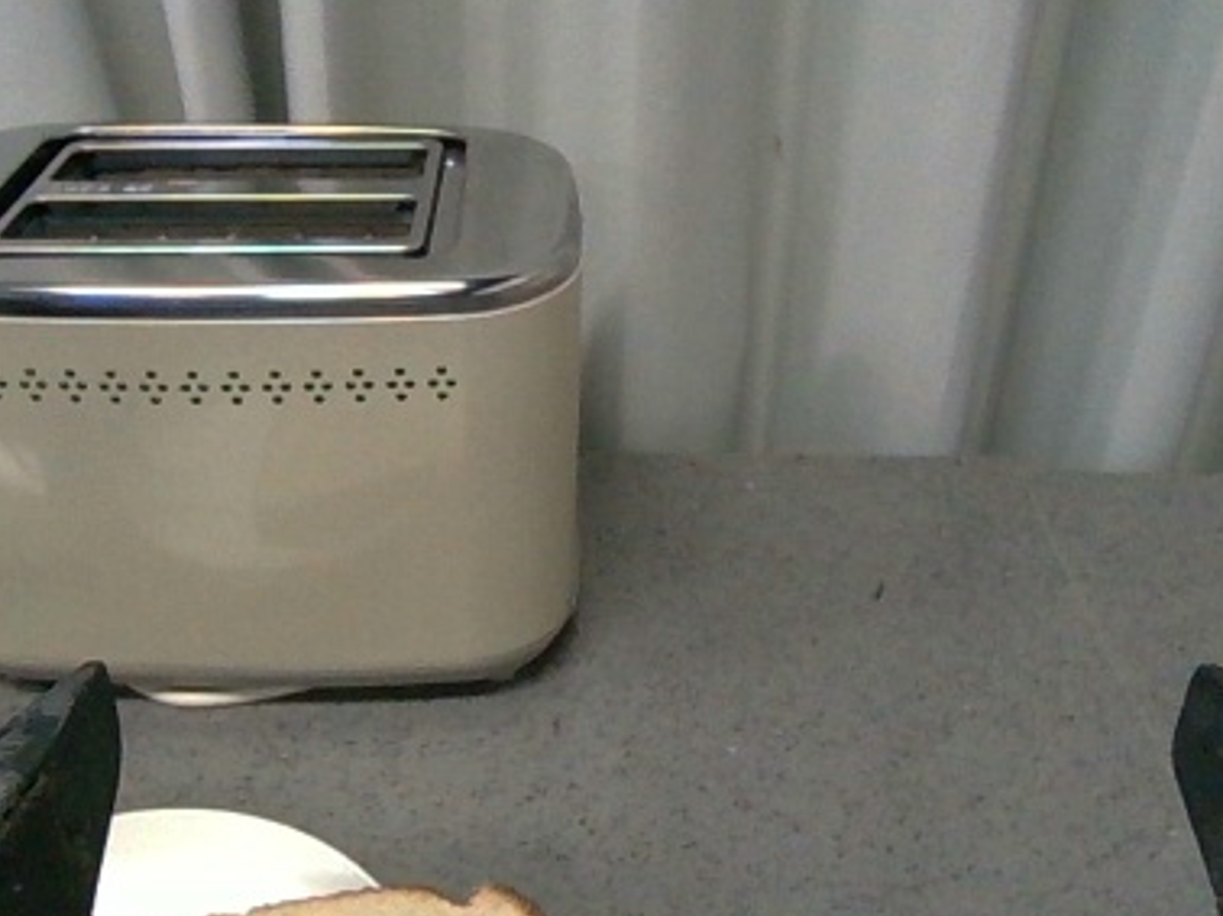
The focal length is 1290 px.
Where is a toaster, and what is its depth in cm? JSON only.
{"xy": [231, 386], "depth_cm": 41.6}
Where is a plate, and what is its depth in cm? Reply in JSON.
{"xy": [179, 865], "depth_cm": 42.1}
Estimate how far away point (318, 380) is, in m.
0.415
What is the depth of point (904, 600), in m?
0.551
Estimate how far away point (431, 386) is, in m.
0.419
